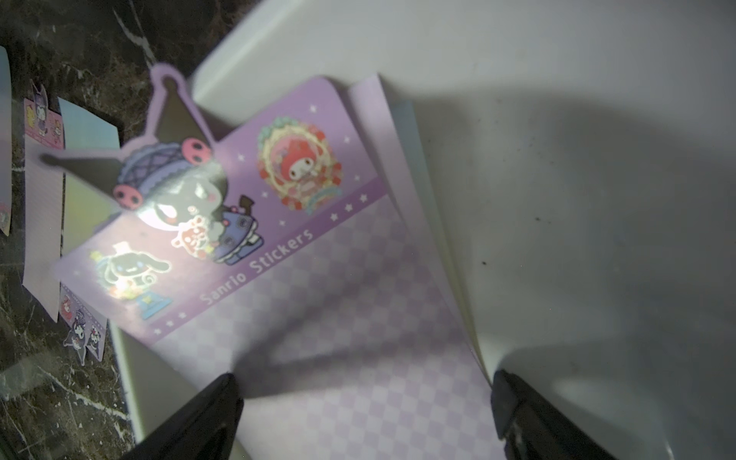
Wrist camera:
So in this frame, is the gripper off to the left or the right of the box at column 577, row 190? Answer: Left.
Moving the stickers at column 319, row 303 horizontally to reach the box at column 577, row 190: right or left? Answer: Right.
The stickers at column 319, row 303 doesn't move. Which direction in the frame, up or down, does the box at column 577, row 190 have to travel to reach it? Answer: Down.
